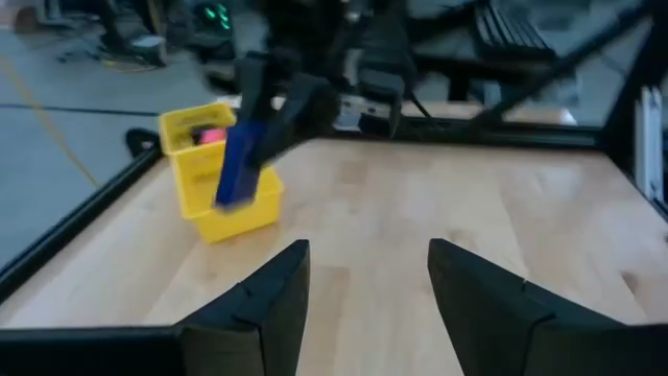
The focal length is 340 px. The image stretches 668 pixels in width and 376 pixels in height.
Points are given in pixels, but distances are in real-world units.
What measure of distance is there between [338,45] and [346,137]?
33.3 centimetres

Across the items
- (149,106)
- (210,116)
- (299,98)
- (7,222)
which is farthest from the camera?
(149,106)

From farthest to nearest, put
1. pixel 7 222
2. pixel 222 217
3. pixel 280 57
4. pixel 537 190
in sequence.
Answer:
1. pixel 7 222
2. pixel 537 190
3. pixel 222 217
4. pixel 280 57

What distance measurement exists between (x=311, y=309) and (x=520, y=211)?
29.3 cm

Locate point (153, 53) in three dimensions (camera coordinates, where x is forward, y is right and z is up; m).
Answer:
(3.928, -2.144, 1.616)

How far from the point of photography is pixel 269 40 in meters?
0.265

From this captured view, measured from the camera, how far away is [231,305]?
2.54 inches

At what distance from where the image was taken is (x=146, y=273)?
0.370m

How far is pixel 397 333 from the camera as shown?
306 millimetres

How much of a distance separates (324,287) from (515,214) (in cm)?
26.1

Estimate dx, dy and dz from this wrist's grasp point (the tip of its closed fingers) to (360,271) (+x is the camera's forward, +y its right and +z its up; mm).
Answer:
(254, 16, -66)

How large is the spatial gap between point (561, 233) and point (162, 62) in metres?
4.510

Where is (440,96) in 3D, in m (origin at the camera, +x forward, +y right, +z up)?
(0.824, 0.255, 0.232)

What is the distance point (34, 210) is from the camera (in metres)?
1.864

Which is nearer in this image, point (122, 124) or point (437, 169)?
point (437, 169)

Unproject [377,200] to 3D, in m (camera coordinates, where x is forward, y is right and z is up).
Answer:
(0.460, 0.055, -0.011)

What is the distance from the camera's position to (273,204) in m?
0.399

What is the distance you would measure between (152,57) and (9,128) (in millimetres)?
1697

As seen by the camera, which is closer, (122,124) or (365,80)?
(365,80)

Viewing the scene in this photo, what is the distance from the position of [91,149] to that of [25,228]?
81.8 cm

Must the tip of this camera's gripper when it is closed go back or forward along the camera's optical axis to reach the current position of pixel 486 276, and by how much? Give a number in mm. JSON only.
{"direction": "back", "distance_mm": 33}

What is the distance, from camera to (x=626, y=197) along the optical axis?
44.5cm

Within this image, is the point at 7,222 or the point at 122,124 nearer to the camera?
the point at 7,222

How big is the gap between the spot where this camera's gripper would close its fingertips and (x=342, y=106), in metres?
0.178

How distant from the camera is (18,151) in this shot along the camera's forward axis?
2405 mm

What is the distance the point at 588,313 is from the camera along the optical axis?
0.061 metres

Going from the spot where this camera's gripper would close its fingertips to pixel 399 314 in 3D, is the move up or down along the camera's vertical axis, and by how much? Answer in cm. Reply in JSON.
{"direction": "down", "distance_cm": 9.8}
